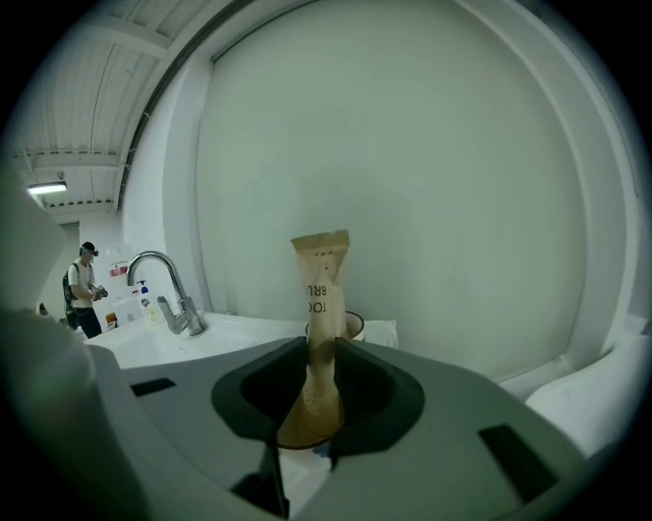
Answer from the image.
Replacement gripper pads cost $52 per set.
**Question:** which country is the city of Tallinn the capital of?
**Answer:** Estonia

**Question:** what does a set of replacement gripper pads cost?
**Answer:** $52

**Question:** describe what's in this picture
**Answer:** A gripper is holding a tan paper packet upright in front of a pale panel, with a white sink and chrome tap to the left and a person in a cap in the background.

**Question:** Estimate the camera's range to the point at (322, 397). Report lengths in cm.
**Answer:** 9.9 cm

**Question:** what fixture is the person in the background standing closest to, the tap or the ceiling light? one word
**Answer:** tap

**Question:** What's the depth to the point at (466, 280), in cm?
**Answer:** 28.9 cm

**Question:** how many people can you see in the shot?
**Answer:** just one

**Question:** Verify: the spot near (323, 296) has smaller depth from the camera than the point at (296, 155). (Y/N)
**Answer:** Y

